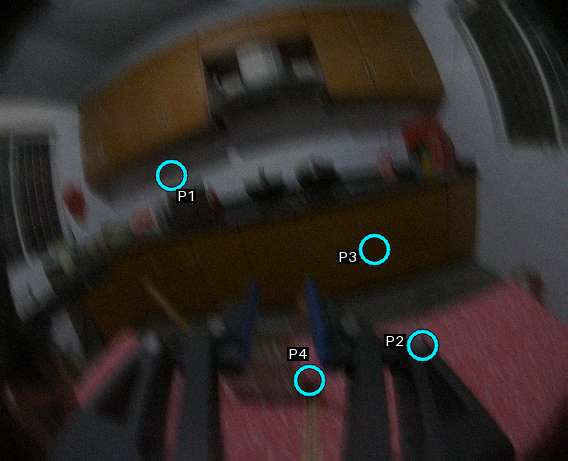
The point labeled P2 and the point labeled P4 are 36 centimeters apart.
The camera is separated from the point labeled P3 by 141 centimeters.
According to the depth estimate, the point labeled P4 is 33 centimeters from the camera.
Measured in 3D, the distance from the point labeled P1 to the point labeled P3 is 194 centimeters.
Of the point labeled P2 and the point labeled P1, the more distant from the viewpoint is the point labeled P1.
